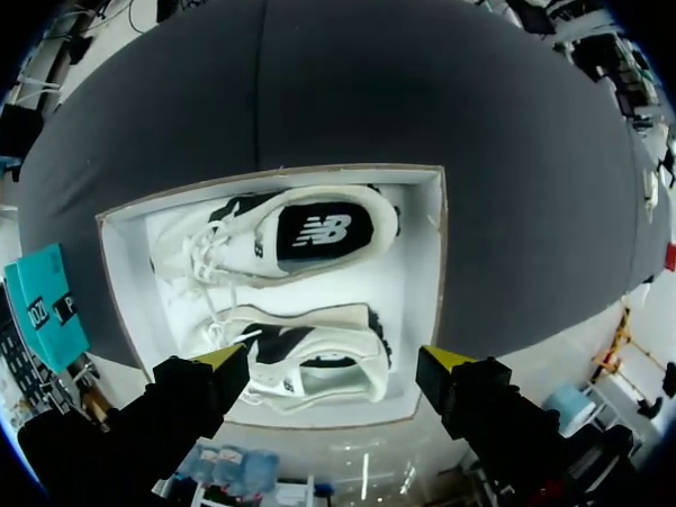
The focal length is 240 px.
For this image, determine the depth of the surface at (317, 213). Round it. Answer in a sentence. The image puts the surface at (317, 213) at a depth of 0.24 m.
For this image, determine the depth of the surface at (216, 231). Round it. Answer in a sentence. The image puts the surface at (216, 231) at a depth of 0.19 m.
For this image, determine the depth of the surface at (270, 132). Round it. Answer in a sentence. The image puts the surface at (270, 132) at a depth of 0.25 m.
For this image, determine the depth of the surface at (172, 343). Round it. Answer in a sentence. The image puts the surface at (172, 343) at a depth of 0.30 m.
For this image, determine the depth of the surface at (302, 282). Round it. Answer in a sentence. The image puts the surface at (302, 282) at a depth of 0.29 m.
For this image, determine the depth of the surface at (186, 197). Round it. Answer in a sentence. The image puts the surface at (186, 197) at a depth of 0.19 m.
